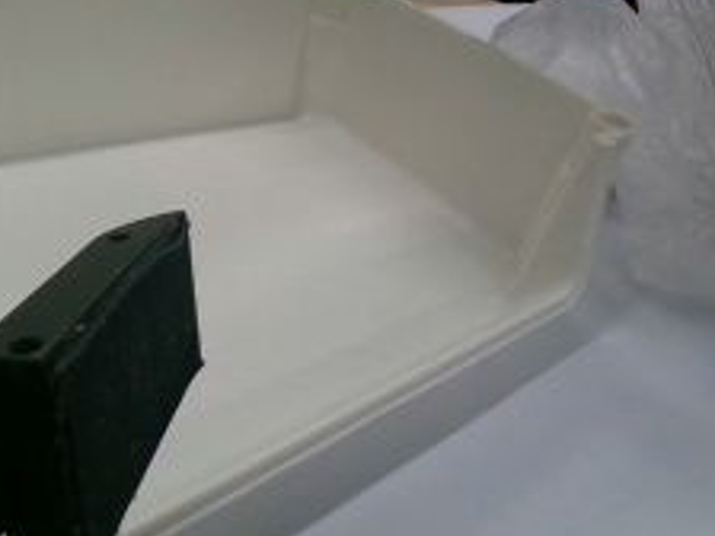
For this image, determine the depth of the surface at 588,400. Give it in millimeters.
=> 251mm
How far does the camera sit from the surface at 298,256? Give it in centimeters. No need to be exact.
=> 29cm
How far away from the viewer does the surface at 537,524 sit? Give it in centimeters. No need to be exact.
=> 21cm
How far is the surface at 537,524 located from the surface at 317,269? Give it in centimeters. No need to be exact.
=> 13cm
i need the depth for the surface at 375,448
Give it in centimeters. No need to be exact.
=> 22cm
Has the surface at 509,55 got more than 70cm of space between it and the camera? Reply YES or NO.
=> NO
